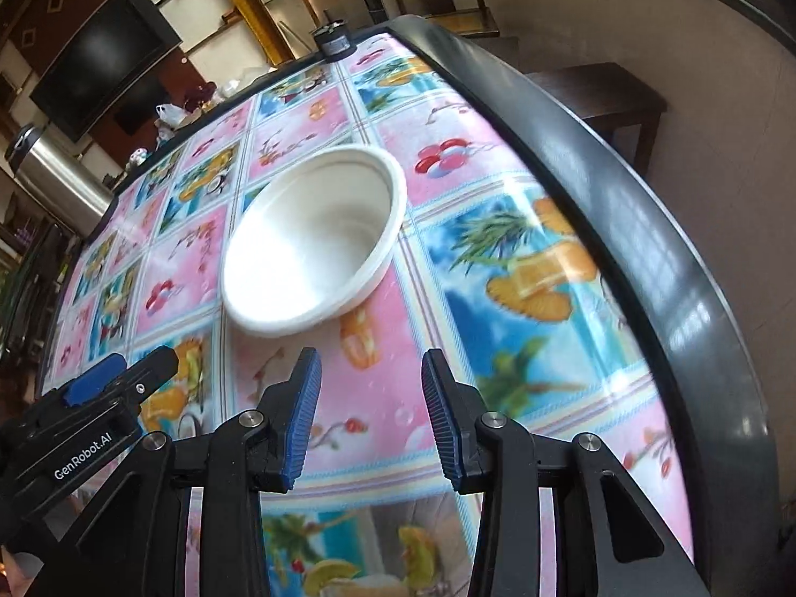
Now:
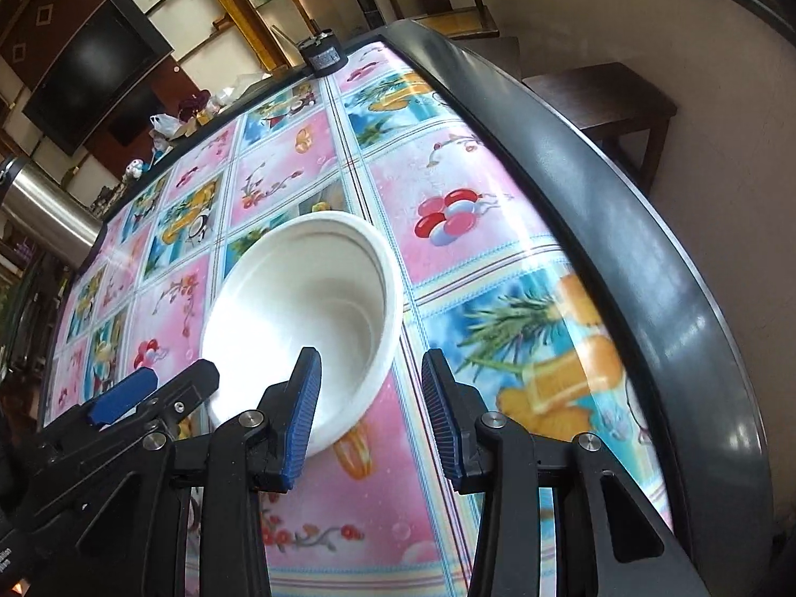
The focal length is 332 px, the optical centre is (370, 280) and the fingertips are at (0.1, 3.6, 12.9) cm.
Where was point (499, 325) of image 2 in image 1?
[485, 231]
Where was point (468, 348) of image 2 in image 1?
[460, 250]
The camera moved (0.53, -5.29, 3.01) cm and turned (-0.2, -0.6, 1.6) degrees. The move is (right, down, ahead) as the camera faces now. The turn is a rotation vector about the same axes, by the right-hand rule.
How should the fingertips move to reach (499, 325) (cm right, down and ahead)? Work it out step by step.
Same point in image 1: (485, 231)
Lens distortion: small
With the camera's turn undone = (485, 231) rotated by (0.2, 0.6, -1.6) degrees = (488, 226)
Parallax in y = 226 - 325 = -99 px
Pixels from centre = 226 - 280 = -54 px
Depth = (focal length · move down - pixels from centre · move ahead) / parallax = (332 · (-5.29) - (-54) · 3.01) / (-99) = (-1756.28 - (-162.54)) / (-99) = -1593.74 / (-99) = 16.1 cm
Right of the camera ≈ 6.7 cm
Down from the camera ≈ 2.4 cm
Offset = (right, down, depth) - fingertips = (6.7, 2.4, 16.1) - (0.1, 3.6, 12.9) = (6.6, -1.2, 3.2) cm
Between the fingers? no
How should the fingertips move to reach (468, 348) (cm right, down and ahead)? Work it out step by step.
Same point in image 1: (460, 250)
Lens distortion: small
With the camera's turn undone = (460, 250) rotated by (0.2, 0.6, -1.6) degrees = (463, 246)
Parallax in y = 246 - 348 = -102 px
Pixels from centre = 246 - 280 = -34 px
Depth = (focal length · move down - pixels from centre · move ahead) / parallax = (332 · (-5.29) - (-34) · 3.01) / (-102) = (-1756.28 - (-102.34)) / (-102) = -1653.94 / (-102) = 16.2 cm
Right of the camera ≈ 5.0 cm
Down from the camera ≈ 3.5 cm
Offset = (right, down, depth) - fingertips = (5.0, 3.5, 16.2) - (0.1, 3.6, 12.9) = (4.9, -0.1, 3.3) cm
Between the fingers? no
